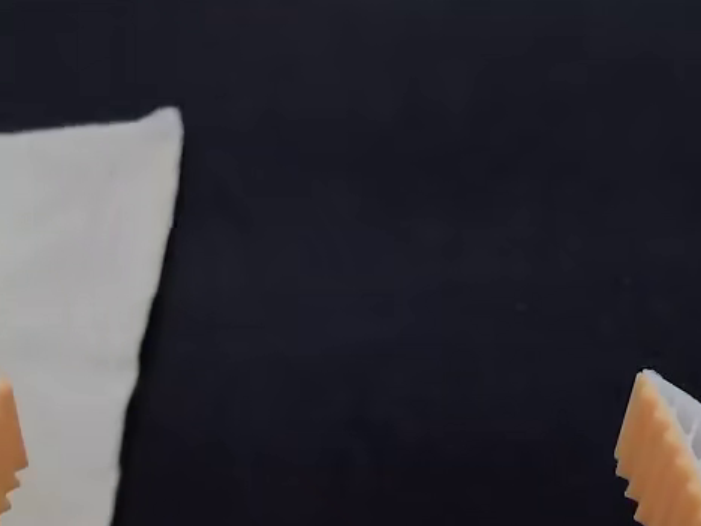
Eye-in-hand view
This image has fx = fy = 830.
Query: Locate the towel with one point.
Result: [2, 252]
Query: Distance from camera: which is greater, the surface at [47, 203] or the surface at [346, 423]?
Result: the surface at [47, 203]
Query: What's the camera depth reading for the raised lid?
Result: I can't spot any raised lid.
